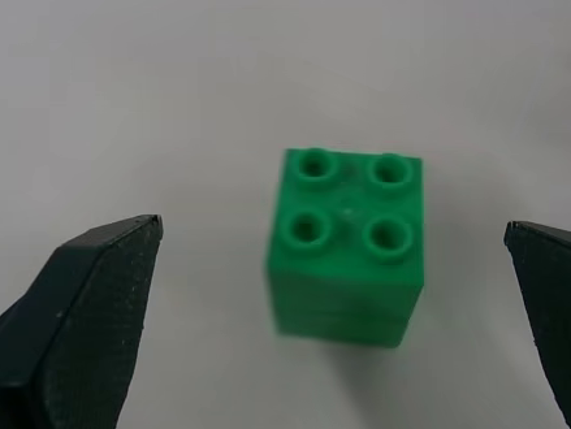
Q1. What is the direct line distance between the surface at column 336, row 206 and the surface at column 282, row 204? I need it in cm.
A1. The surface at column 282, row 204 lies at a distance from the surface at column 336, row 206 of about 1.2 cm.

Q2. Range to the green cube at column 346, row 242? I need it in cm.
A2. Looking through the camera, the green cube at column 346, row 242 is about 10.3 cm away.

Q3. how far apart the surface at column 403, row 398 and the green cube at column 346, row 242
I need it in cm.
A3. The distance from the surface at column 403, row 398 to the green cube at column 346, row 242 is 3.8 cm.

Q4. Tell me the distance from the camera to the surface at column 403, row 398. I need it in cm.
A4. As far as I can tell, the surface at column 403, row 398 is 11.1 cm from the camera.

Q5. is the surface at column 282, row 204 further away than 20 cm from cam
(Y/N)
A5. N

Q6. So how far away from us is the surface at column 154, row 246 in this picture? I need it in cm.
A6. The scene depth at the surface at column 154, row 246 is 9.9 cm.

Q7. How far away does the surface at column 307, row 206 sit from the point where this was shot? I need it in cm.
A7. Along the camera's viewing axis, the surface at column 307, row 206 is 10.9 cm out.

Q8. Based on this photo, what's the distance between the surface at column 307, row 206 and the surface at column 325, row 389? I need it in cm.
A8. The vector from the surface at column 307, row 206 to the surface at column 325, row 389 has a length of 4.2 cm.

